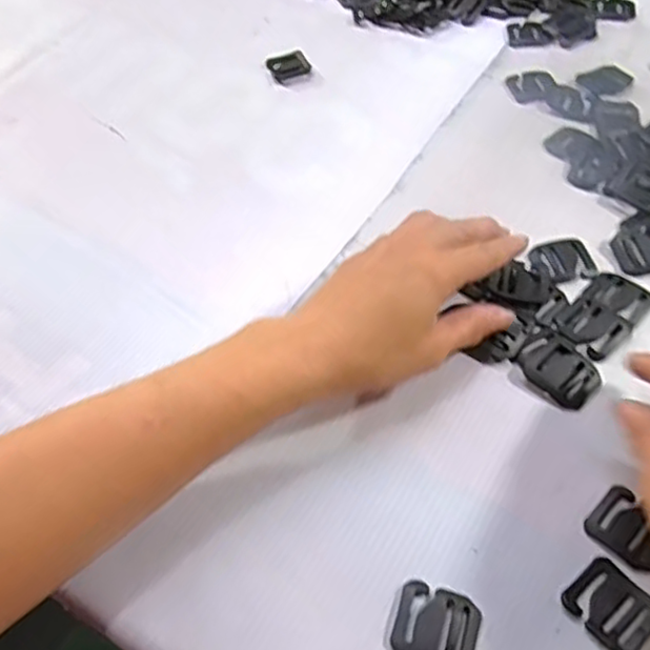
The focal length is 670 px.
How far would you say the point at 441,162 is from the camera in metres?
0.46

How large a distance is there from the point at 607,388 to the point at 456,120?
0.765 ft

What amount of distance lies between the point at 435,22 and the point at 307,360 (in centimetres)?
38.4

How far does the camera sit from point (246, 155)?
0.47m

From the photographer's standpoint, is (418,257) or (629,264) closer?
(418,257)

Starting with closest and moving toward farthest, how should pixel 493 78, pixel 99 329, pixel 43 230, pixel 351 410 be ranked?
pixel 351 410 → pixel 99 329 → pixel 43 230 → pixel 493 78

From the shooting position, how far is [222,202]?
0.44 m

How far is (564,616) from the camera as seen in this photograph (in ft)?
0.94

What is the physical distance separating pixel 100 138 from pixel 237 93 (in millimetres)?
107

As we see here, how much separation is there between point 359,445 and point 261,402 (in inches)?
2.73

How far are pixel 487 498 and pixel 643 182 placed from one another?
0.791ft

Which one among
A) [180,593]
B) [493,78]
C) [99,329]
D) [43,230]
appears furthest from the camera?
[493,78]

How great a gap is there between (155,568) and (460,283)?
0.646 feet

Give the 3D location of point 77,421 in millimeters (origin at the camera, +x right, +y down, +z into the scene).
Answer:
(-99, 38, 267)

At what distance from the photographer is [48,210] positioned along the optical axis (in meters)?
0.44

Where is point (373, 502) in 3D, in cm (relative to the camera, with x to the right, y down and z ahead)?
(2.3, 8.5, 32.1)

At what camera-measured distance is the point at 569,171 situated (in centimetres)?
44.4

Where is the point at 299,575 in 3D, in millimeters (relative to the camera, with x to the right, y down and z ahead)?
(-12, 113, 301)

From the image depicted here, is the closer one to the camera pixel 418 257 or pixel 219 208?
pixel 418 257

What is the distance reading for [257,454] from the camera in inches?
13.15

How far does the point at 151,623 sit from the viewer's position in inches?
11.48

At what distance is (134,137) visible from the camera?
0.49 meters

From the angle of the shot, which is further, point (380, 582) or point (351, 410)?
point (351, 410)
